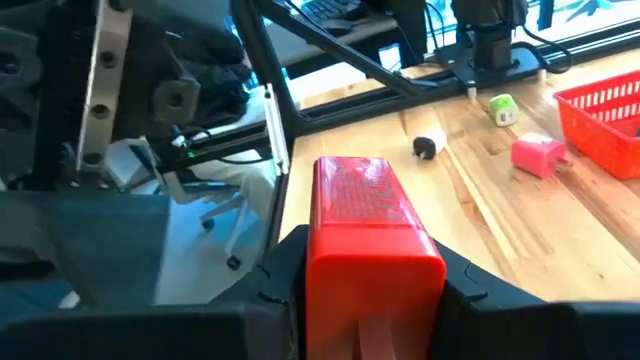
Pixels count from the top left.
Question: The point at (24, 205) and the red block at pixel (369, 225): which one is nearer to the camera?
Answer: the red block at pixel (369, 225)

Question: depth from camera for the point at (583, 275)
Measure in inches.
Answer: about 10.0 inches

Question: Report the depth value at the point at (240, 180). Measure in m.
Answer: about 1.243 metres

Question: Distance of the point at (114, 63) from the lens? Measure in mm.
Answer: about 121 millimetres

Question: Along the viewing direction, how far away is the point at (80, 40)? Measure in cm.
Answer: about 11.6 centimetres

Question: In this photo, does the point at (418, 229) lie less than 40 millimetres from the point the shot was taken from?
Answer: no

